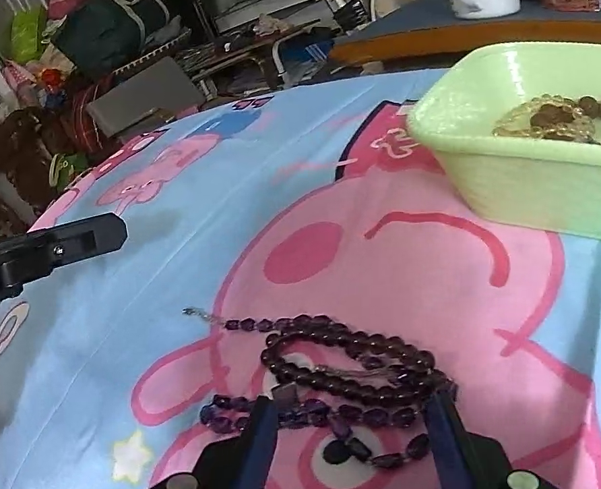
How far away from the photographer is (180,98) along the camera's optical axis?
1.811m

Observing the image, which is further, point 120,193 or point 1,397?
point 120,193

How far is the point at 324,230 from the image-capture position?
0.229 m

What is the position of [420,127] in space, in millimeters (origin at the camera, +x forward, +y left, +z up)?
(167, -49, 51)

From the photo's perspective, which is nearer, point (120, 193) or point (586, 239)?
point (586, 239)

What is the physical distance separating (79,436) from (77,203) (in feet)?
1.414

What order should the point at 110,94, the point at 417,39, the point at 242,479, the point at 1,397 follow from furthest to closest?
1. the point at 110,94
2. the point at 417,39
3. the point at 1,397
4. the point at 242,479

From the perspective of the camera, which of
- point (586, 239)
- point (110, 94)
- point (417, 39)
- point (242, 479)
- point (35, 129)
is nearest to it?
point (242, 479)

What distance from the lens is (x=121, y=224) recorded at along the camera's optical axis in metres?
0.197

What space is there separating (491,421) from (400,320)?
0.189 feet

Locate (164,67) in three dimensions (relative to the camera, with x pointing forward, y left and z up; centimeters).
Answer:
(178.6, 66.6, 86.1)

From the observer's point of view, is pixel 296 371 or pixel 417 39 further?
pixel 417 39

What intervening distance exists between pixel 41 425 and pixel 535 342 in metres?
0.269

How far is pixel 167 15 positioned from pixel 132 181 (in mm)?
1954

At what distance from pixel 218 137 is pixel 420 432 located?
1.351ft

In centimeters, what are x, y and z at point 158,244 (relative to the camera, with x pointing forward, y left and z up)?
(30.2, 10.8, 0.2)

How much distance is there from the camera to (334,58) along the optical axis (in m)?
0.508

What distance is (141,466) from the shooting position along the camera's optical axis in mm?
152

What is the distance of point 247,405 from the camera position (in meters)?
0.154

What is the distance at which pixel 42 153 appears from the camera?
1913mm

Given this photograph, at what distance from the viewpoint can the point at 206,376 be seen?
17.8 centimetres

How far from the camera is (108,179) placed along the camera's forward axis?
548 millimetres

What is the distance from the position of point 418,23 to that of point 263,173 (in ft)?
1.073
